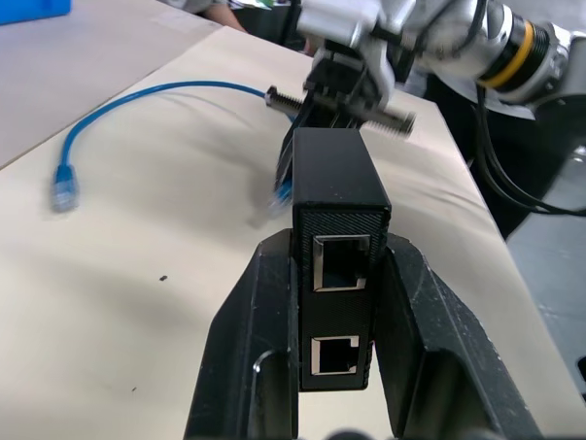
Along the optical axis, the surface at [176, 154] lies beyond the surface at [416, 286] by 22.7 cm.
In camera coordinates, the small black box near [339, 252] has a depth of 7.7 cm.
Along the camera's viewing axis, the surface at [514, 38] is 30.2 cm out.
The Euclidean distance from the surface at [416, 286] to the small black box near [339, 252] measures 1.6 cm.
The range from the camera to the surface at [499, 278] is 30.6 cm.
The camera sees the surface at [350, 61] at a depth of 25.3 cm.
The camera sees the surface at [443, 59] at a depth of 30.9 cm.
